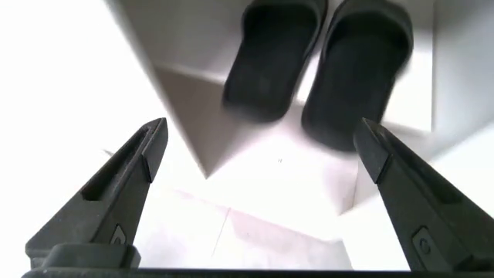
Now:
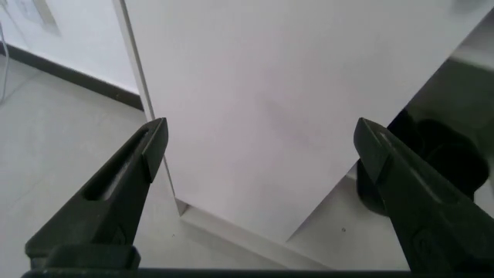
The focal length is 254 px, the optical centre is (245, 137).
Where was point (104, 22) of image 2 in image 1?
out of view
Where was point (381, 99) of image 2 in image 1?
out of view
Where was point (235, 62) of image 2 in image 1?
out of view
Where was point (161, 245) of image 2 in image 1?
hidden
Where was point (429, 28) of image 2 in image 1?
out of view
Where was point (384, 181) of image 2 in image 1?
on the gripper
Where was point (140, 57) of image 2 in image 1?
out of view
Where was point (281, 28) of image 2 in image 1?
out of view
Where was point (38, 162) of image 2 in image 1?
out of view
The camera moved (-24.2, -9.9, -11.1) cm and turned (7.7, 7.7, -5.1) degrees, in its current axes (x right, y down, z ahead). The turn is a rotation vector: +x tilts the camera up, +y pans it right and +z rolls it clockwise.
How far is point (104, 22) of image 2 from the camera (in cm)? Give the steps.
Same point in image 1: out of view, so can't triangulate
Depth: about 69.3 cm
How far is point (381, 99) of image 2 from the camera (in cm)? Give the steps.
Same point in image 1: out of view, so can't triangulate
Depth: about 23.2 cm
